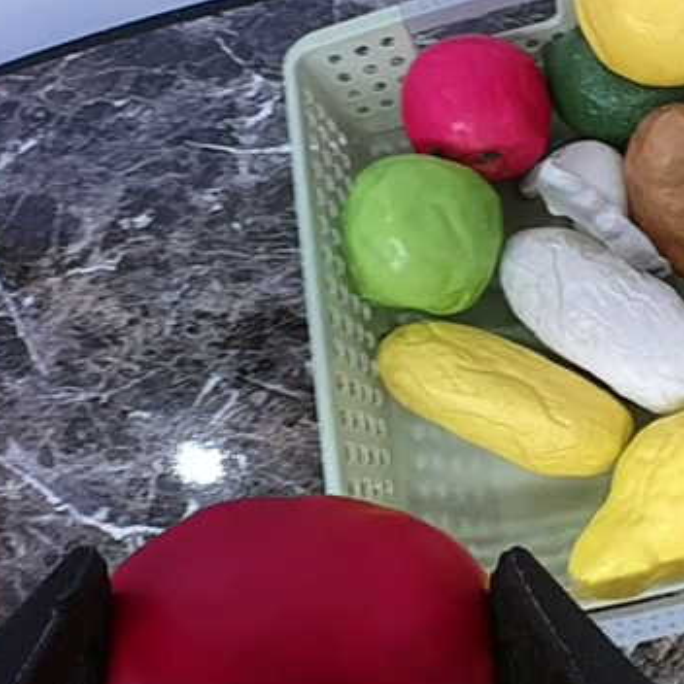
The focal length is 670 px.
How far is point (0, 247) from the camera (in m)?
0.49
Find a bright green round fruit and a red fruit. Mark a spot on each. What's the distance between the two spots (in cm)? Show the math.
Bright green round fruit: at (422, 218), depth ≈ 28.2 cm
Red fruit: at (475, 90), depth ≈ 29.8 cm
Gap in the image plane ≈ 6.8 cm
Depth gap = 29.8 - 28.2 = 1.6 cm
Straight-line distance = √(gap in the image plane² + depth gap²) = √(6.8² + 1.6²) = 7.0 cm
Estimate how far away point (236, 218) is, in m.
0.41
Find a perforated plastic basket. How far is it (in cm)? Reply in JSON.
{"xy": [391, 459], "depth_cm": 30.7}
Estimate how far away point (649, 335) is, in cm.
24.7
